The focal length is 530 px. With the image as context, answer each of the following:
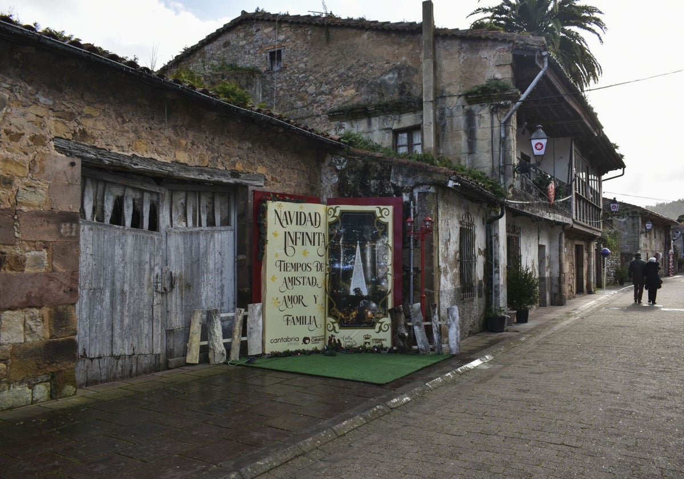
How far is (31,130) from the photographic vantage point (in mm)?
5344

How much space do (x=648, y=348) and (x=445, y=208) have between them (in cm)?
408

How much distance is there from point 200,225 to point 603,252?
22827 mm

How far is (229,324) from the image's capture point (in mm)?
7781

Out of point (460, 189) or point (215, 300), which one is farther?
point (460, 189)

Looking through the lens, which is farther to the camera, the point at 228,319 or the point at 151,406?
the point at 228,319

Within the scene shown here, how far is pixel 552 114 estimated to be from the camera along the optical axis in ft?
51.4

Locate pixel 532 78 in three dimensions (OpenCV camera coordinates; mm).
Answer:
(4604, -3895, 12883)

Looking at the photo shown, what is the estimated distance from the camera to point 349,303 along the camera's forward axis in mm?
8227

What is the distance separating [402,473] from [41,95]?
16.3 ft

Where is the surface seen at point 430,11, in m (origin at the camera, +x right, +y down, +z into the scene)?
(2.08, -5.36, 12.51)

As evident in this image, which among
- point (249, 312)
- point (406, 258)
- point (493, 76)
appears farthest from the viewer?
point (493, 76)

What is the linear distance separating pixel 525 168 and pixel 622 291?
15.5 meters

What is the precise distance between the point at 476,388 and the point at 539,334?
527cm

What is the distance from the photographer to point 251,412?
5082 millimetres

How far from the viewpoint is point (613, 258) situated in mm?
31500

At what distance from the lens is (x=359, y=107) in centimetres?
1354

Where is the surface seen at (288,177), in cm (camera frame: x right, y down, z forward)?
(-89, -102, 883)

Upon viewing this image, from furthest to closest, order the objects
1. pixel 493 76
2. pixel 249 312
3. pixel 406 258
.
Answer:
pixel 493 76 > pixel 406 258 > pixel 249 312

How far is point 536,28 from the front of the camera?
2150 cm

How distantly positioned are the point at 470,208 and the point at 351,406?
6548mm

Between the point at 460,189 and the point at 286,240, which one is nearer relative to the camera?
the point at 286,240

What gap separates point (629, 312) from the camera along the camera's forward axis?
14953 mm
